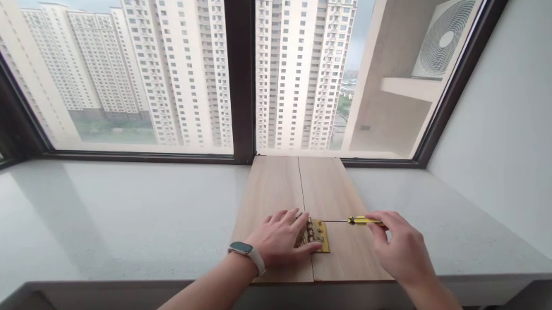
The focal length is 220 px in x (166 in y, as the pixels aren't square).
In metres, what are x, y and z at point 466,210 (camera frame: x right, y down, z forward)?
(0.591, 0.229, 0.648)

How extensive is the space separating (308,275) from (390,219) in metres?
0.21

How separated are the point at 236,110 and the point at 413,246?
0.67 m

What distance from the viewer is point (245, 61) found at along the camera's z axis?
0.65m

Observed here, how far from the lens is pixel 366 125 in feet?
5.49

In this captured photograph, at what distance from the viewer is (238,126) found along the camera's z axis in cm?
78.6

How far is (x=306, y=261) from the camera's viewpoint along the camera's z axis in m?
0.45

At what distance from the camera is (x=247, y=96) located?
2.357ft

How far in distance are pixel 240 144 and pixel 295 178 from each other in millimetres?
267

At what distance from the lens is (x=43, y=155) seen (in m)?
0.93

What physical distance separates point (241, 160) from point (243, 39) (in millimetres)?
536

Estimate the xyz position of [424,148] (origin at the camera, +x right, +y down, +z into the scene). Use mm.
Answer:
(601, -37, 840)

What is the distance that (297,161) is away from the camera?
83.3 cm

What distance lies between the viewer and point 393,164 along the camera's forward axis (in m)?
0.91

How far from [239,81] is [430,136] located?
0.76m

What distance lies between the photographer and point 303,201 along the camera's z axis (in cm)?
61.8

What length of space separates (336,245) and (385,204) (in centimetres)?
37.0

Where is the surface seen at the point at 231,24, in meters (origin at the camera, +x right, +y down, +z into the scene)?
(-0.122, -0.479, 0.594)
